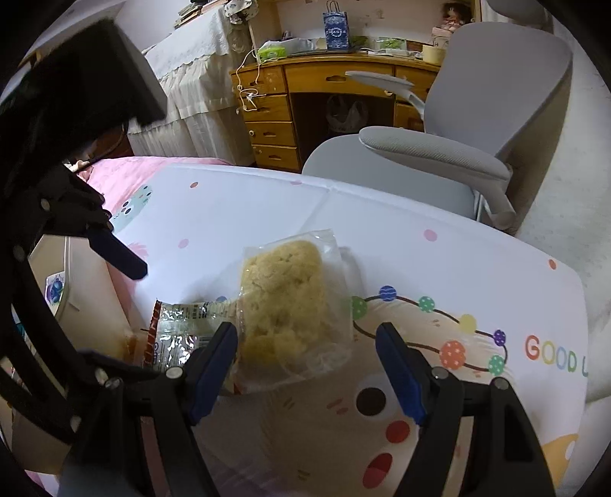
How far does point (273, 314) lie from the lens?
0.129 m

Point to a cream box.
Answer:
(76, 298)

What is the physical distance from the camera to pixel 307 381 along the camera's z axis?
0.424 ft

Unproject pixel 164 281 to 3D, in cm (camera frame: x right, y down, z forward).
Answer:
(-13.3, 1.7, 19.0)

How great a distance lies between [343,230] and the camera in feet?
0.637

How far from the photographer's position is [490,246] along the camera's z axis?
0.164m

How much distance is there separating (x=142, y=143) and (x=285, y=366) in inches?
91.43

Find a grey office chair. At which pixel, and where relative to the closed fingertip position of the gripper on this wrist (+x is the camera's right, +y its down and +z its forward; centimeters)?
(450, 153), offset (17.8, -17.4, 9.9)

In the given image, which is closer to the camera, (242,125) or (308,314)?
(308,314)

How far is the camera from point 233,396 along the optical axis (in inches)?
5.00

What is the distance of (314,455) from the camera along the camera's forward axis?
10.1 cm

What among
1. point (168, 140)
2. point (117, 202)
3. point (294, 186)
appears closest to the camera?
point (294, 186)

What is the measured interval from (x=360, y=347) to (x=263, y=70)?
1185 mm

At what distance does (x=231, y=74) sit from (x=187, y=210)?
112.3cm

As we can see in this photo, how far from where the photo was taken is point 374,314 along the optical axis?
14.8 cm

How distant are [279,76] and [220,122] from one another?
474 millimetres

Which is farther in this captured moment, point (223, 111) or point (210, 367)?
point (223, 111)

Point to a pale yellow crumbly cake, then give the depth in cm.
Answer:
(290, 306), 13.0 cm

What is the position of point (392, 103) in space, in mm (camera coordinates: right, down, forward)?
(347, -648, 738)

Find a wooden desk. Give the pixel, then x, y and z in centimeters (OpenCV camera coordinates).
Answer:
[322, 98], at (8.9, -95.3, 110.5)

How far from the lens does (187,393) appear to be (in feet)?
0.217

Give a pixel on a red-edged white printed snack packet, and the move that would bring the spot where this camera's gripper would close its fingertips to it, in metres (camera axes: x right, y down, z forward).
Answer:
[180, 328], offset (-0.091, 0.010, 0.015)
